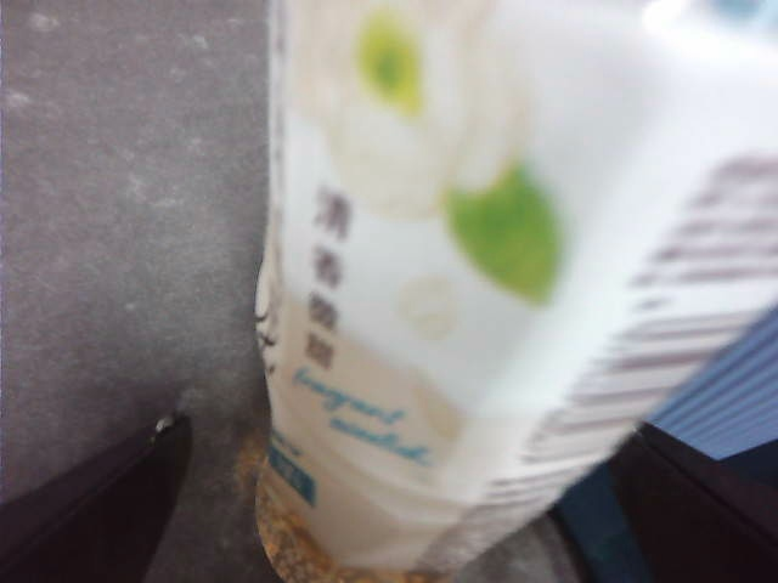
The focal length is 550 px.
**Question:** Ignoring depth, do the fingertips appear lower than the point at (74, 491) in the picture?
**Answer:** No.

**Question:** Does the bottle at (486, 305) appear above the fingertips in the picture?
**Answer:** Yes.

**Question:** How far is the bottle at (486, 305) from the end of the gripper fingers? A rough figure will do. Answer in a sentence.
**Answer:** The separation between the fingertips and the bottle at (486, 305) measures 0.09 metres.

